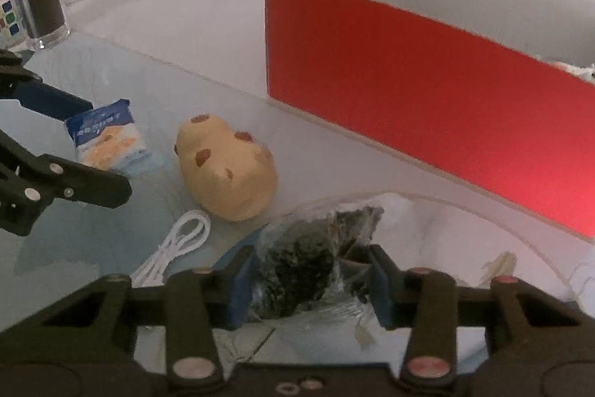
In the real scene, the box at x=412, y=42 and the toy at x=228, y=172 are separated by 0.126 m, point to point.
The real width of the toy at x=228, y=172 is roughly 0.048 m.
The range from the camera to the box at x=412, y=42 is 0.218 m.
Relative to the camera, the toy at x=228, y=172 sits at a depth of 0.201 m.
